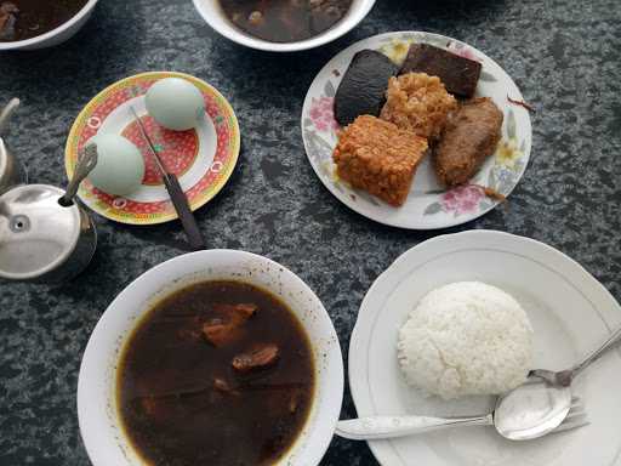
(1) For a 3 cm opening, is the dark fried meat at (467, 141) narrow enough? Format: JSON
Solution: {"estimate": false}
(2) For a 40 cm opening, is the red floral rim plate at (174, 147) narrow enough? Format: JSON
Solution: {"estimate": true}
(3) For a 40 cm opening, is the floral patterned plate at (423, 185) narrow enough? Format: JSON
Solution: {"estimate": true}
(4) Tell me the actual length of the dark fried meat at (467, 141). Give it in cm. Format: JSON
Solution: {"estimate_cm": 8.2}
